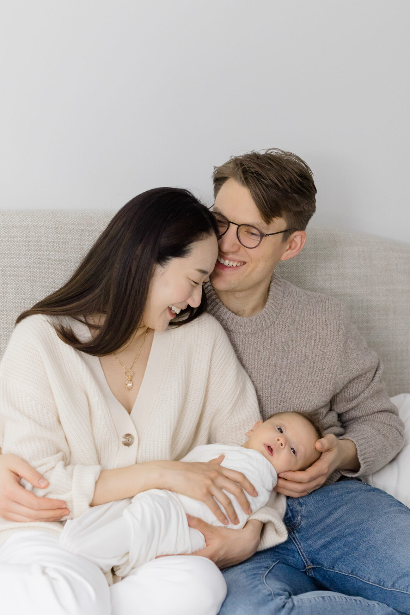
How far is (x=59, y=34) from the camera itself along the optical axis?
1930 mm

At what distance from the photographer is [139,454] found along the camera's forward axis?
59.5 inches

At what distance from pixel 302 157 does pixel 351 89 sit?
0.93ft

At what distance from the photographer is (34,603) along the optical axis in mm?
1062

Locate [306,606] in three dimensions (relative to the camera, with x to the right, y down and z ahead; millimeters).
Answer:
(202, 597, 1275)

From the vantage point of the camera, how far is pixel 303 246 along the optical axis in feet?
6.84

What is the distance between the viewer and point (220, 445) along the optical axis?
157cm

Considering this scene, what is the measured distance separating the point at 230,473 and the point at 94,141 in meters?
1.11

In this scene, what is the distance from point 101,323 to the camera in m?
1.55

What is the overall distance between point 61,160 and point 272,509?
3.91 feet

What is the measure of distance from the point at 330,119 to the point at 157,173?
25.0 inches

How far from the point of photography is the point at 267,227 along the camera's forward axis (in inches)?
68.1

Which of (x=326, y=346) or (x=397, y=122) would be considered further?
(x=397, y=122)

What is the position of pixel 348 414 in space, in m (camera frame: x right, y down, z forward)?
(0.42, 0.31, 1.87)

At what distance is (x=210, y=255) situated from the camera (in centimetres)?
156

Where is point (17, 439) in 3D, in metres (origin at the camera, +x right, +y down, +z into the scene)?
(-0.39, 0.28, 1.36)

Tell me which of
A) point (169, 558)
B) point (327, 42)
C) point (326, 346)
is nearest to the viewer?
point (169, 558)

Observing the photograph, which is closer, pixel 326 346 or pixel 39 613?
pixel 39 613

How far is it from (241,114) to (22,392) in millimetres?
1215

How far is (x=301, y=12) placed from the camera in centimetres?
216

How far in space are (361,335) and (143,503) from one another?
925 mm

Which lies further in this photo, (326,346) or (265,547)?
(326,346)

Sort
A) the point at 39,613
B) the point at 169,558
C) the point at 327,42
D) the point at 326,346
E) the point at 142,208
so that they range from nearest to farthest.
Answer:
the point at 39,613 → the point at 169,558 → the point at 142,208 → the point at 326,346 → the point at 327,42
